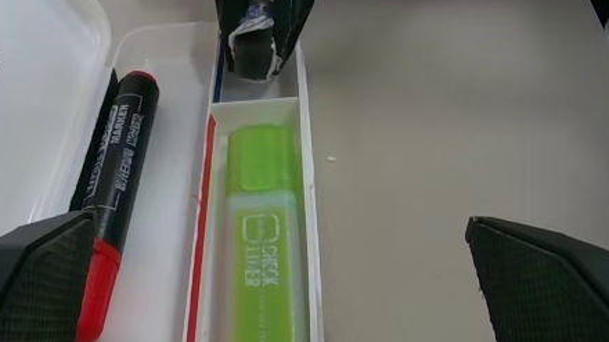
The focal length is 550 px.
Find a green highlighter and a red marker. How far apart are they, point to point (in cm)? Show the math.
Green highlighter: pixel (262, 279), depth ≈ 17.5 cm
Red marker: pixel (111, 194), depth ≈ 19.5 cm
Gap across the image ≈ 6.0 cm
Depth gap = 19.5 - 17.5 = 2.0 cm
Total distance = √(gap across the image² + depth gap²) = √(6.0² + 2.0²) = 6.3 cm
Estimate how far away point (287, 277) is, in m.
0.17
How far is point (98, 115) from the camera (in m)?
0.22
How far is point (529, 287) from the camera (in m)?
0.08
